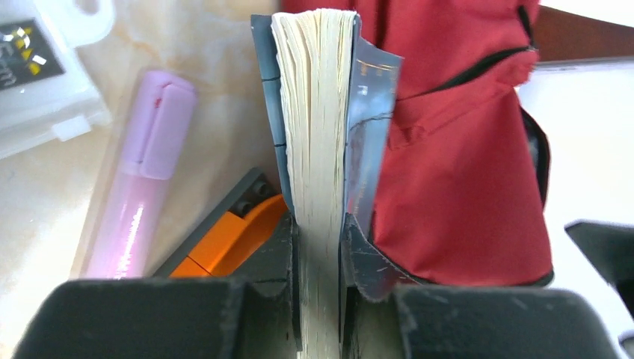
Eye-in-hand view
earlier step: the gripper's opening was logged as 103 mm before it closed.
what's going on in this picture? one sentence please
a gripper is holding a book by its closed covers above a table with a pink and purple marker, a red fabric item, an orange and black object and a clear plastic case.
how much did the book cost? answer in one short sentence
i can't tell the book's price from a photo.
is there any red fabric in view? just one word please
yes
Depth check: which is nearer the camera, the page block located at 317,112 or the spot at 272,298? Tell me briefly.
Closer: the spot at 272,298
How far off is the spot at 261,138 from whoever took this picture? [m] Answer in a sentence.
The camera is 0.200 metres from the spot at 261,138.
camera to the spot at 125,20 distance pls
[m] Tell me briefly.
About 0.128 metres.
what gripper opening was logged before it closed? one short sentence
the logged opening was 103 mm.
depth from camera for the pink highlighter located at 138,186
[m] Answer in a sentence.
I'd estimate 0.140 metres.
